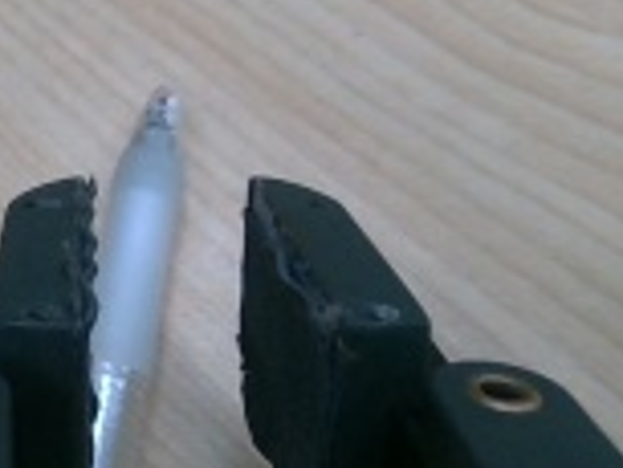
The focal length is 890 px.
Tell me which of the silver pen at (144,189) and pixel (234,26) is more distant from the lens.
Pixel (234,26)
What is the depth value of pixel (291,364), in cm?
8.5 cm
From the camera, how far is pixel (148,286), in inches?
5.1 in
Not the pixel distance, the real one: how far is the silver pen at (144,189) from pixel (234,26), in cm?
4.6 cm
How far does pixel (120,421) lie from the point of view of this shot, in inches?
4.8 in
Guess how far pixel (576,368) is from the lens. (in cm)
13.5 cm
